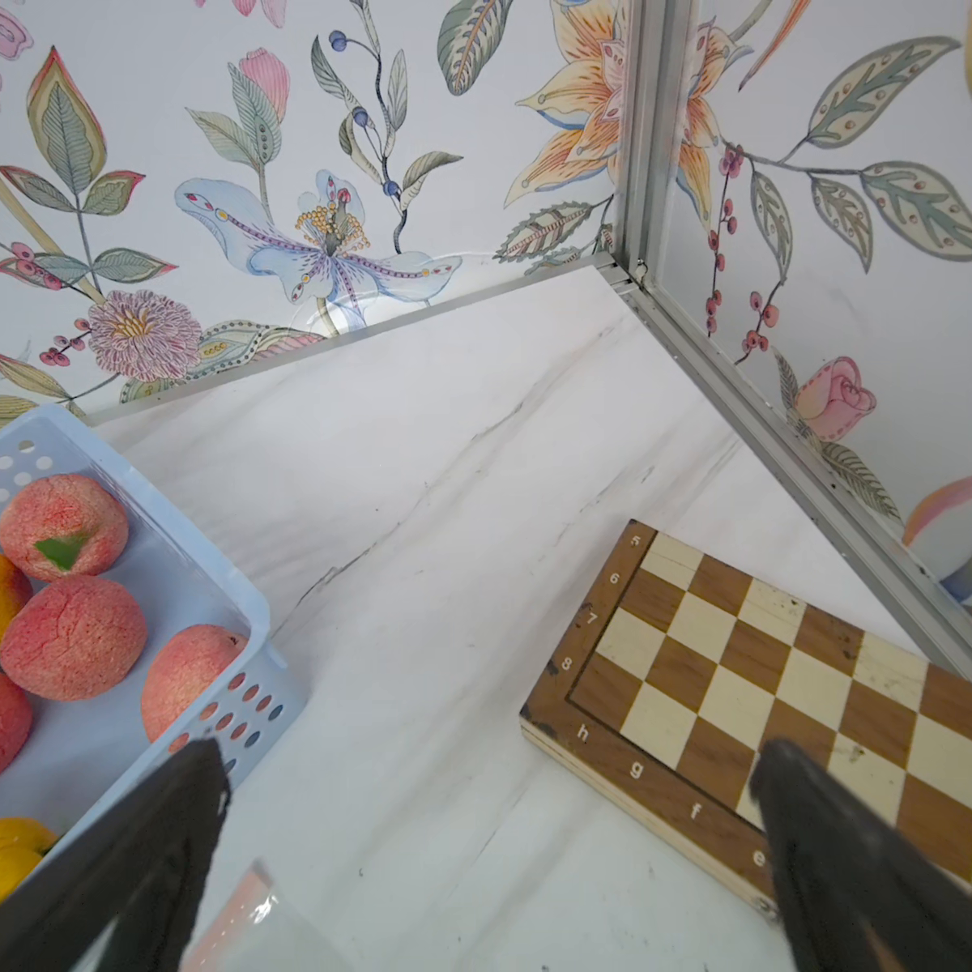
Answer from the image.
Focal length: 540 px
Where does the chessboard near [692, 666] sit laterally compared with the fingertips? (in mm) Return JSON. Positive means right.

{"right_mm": 97}

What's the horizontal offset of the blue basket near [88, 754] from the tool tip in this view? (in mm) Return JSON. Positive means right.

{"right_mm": -208}

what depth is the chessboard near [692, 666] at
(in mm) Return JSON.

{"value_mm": 257}

